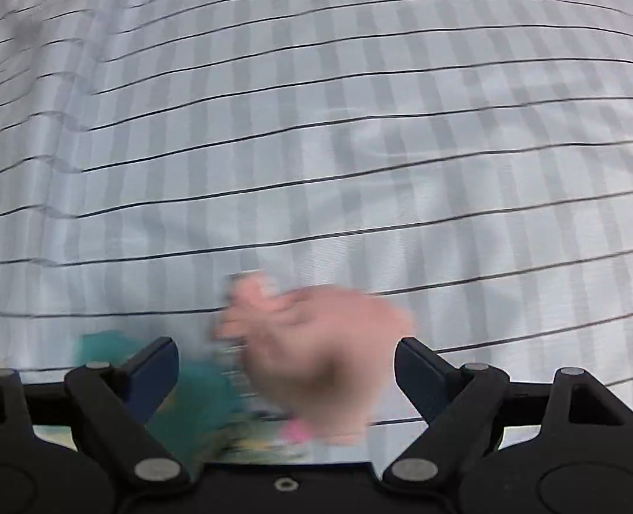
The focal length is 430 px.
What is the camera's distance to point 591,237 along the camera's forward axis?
243mm

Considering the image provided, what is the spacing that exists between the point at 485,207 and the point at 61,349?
0.31 metres

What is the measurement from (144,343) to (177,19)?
0.29m

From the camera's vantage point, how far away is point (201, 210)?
29.2 centimetres

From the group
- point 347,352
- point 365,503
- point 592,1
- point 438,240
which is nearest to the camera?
point 365,503

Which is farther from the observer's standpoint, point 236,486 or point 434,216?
point 434,216

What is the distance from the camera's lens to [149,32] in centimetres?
35.4

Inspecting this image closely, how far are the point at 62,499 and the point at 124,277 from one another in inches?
10.43

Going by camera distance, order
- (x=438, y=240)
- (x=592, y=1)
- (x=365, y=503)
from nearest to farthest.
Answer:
(x=365, y=503) → (x=438, y=240) → (x=592, y=1)

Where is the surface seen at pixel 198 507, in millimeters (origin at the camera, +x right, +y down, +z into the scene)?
(-15, 33, 50)

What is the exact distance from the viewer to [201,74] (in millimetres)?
325

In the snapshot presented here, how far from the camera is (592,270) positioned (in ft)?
0.78

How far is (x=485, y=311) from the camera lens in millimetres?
249

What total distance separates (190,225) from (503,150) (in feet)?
0.71

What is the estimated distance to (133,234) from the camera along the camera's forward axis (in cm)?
29.4

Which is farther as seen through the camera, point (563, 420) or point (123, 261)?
point (123, 261)

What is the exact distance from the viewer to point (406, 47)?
0.31m

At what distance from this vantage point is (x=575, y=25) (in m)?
0.30

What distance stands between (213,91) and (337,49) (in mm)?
102

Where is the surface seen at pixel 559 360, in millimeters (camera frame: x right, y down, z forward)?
(146, 63, 231)

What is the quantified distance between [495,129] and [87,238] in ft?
0.99

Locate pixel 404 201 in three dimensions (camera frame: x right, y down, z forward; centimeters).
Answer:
(5.6, -3.5, 27.4)

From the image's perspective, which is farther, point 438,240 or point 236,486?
point 438,240
